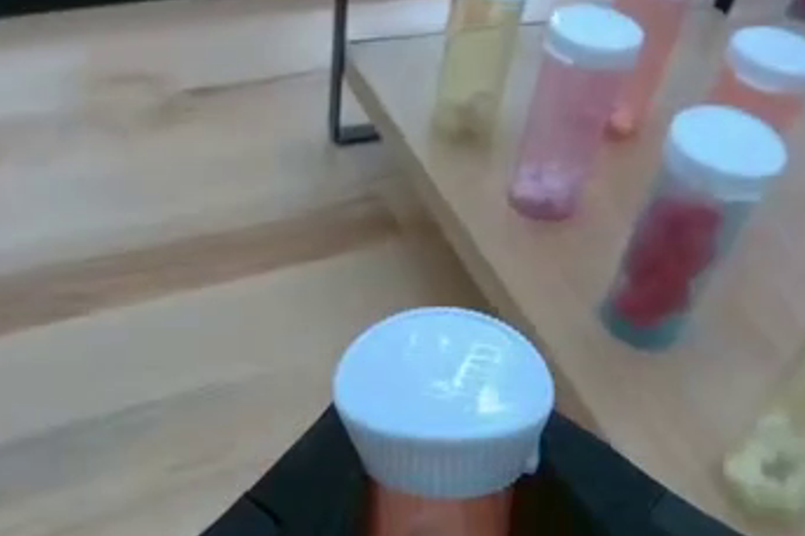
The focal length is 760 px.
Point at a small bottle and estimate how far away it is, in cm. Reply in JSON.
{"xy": [726, 148], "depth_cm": 17.0}
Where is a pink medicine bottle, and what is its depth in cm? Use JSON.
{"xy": [445, 392], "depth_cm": 8.7}
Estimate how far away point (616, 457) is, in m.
0.084
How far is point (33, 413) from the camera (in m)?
0.235
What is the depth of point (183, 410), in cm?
24.0
